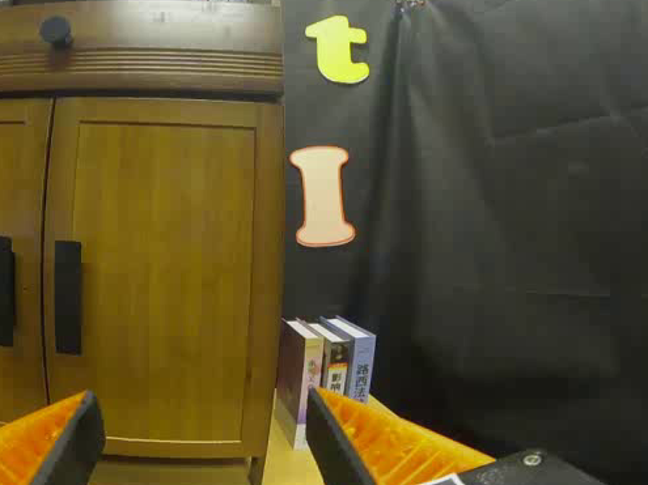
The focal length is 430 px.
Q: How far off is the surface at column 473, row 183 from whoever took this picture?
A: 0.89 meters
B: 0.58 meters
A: A
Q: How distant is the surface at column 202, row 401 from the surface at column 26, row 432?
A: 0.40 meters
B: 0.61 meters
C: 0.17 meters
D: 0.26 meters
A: A
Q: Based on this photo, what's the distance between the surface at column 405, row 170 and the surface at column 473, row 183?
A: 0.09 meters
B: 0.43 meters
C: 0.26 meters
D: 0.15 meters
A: C
